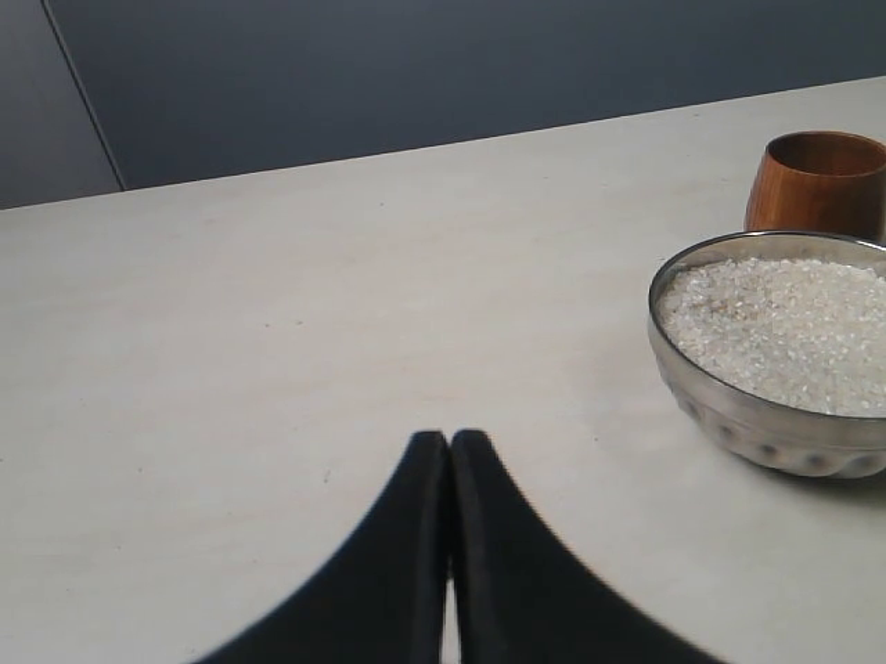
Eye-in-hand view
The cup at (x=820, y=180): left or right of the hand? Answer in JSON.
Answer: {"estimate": "right"}
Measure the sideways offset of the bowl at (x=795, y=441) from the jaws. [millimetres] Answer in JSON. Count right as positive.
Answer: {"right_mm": 136}
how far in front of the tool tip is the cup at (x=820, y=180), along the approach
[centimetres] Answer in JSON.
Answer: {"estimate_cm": 27.6}
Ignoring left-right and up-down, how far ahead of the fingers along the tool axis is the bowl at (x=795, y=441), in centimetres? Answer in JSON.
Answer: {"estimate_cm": 13.0}
